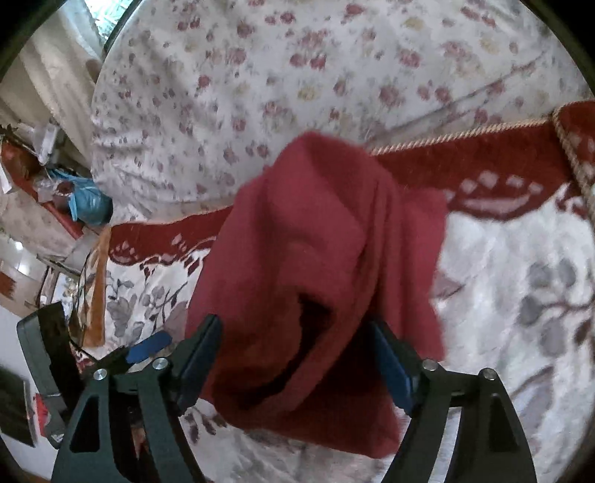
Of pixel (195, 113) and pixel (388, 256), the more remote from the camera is pixel (195, 113).
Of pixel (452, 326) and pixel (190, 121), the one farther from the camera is pixel (190, 121).
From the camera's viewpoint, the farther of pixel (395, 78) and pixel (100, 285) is pixel (100, 285).
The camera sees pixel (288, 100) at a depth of 25.2 cm.
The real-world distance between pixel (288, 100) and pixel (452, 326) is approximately 30.6 cm.
